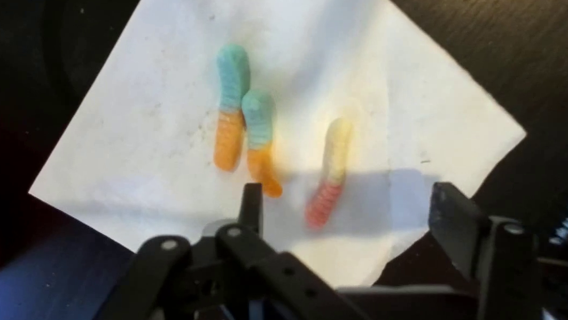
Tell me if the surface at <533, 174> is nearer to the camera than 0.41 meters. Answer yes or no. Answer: Yes.
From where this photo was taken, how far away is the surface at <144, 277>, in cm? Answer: 9.7 centimeters.
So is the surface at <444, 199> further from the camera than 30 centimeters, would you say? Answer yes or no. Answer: No.
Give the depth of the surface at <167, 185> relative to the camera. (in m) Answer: 0.188 meters.
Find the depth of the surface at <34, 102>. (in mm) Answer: 171 millimeters.
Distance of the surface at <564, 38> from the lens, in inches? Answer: 6.3 inches.
